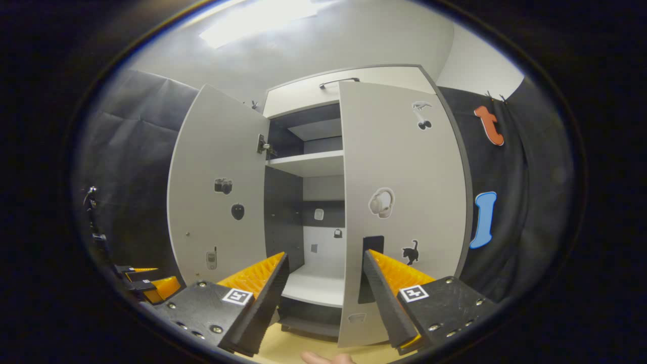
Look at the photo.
> Does the gap between the lens and the cabinet at pixel (x=323, y=202) exceed 30 centimetres?
yes
> Does the gap between the lens and the spot at (x=389, y=284) exceed 3.9 centimetres?
yes
> Does the gap between the lens and the spot at (x=210, y=268) exceed 9 centimetres?
yes
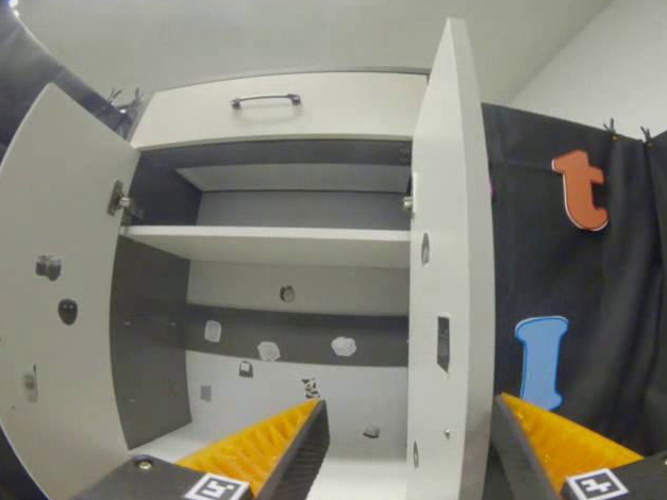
> Does the gap between the lens and the cabinet at pixel (x=279, y=188) exceed 30 centimetres?
yes
> Does the gap between the lens and the spot at (x=564, y=214) exceed 200 centimetres?
no
> Does the gap between the lens and the spot at (x=614, y=303) exceed 40 centimetres?
yes
